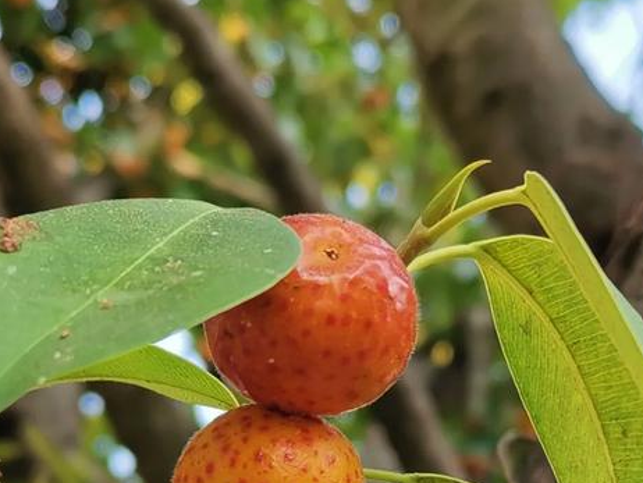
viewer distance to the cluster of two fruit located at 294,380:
20.7 centimetres
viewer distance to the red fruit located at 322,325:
20.5 centimetres
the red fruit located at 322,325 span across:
2.0 centimetres
